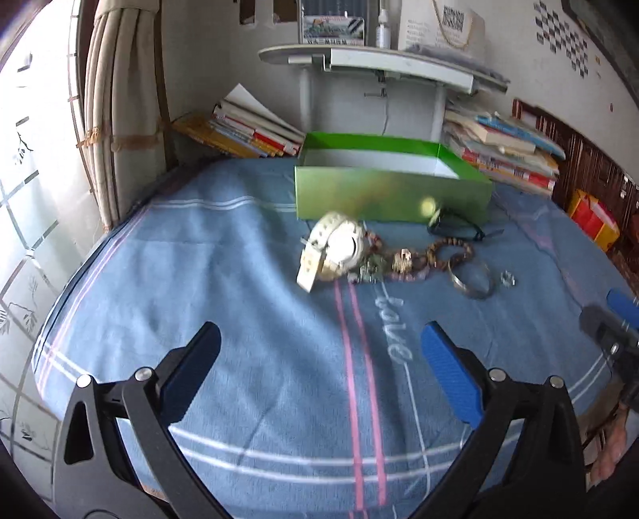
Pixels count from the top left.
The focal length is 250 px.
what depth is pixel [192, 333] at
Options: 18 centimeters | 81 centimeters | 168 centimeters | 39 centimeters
18 centimeters

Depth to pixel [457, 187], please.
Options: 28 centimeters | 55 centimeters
28 centimeters

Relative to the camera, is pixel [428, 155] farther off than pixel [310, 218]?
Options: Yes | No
Yes

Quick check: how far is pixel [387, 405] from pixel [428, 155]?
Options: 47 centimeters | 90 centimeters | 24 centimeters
47 centimeters

